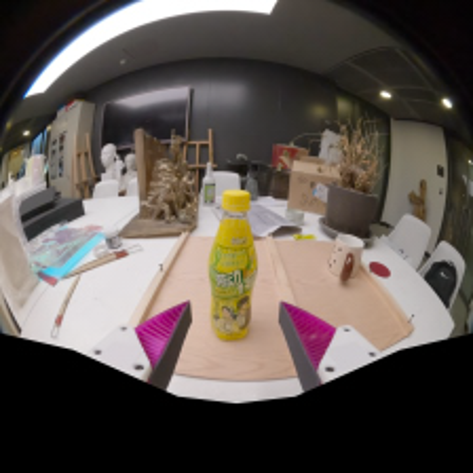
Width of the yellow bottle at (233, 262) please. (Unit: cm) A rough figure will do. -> about 5 centimetres
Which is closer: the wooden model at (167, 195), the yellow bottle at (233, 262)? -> the yellow bottle
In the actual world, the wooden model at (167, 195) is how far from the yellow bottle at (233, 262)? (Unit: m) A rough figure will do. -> about 0.50 metres
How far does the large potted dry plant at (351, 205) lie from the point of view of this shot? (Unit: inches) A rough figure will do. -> about 23 inches
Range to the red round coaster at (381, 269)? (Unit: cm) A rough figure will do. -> about 46 centimetres
